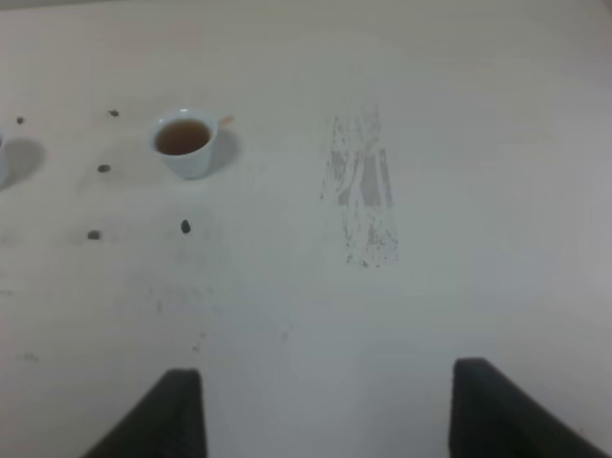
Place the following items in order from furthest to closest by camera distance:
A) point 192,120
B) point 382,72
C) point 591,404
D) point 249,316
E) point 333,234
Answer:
1. point 382,72
2. point 192,120
3. point 333,234
4. point 249,316
5. point 591,404

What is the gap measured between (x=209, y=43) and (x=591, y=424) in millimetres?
576

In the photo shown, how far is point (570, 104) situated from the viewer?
52.7cm

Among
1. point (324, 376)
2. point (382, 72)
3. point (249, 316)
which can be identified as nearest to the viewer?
point (324, 376)

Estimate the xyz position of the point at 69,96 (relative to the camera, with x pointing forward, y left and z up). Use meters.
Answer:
(0.576, 0.219, 0.123)

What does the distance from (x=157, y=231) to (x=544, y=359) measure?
0.282 meters

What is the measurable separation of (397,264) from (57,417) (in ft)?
1.138

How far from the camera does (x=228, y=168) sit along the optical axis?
19.80 inches

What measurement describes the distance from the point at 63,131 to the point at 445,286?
1.169 ft

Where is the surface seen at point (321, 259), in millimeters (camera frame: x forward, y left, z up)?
(437, -11, -22)

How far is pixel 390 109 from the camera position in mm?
536

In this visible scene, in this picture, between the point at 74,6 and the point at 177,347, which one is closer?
the point at 177,347

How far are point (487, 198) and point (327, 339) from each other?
169mm

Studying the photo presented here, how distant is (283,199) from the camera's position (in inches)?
18.79

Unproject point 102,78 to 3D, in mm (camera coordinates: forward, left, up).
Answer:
(591, 194, 144)

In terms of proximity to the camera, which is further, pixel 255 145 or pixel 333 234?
pixel 255 145

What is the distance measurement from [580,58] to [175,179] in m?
0.377

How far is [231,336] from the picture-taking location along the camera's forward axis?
0.403m

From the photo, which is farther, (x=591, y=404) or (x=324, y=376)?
(x=324, y=376)

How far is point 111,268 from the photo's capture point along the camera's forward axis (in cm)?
44.5

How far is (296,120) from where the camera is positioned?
534 millimetres

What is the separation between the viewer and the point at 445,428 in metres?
0.353

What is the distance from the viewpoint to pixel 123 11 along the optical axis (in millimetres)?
666
